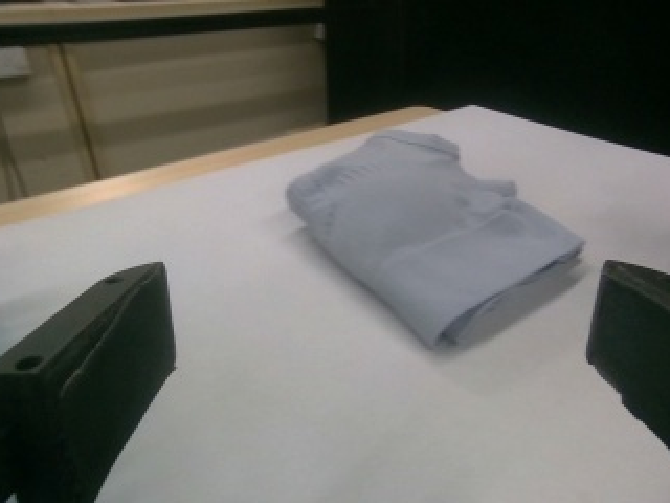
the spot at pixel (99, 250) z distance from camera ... 0.336m
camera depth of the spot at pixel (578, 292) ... 0.303m
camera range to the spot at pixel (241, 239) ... 0.353m
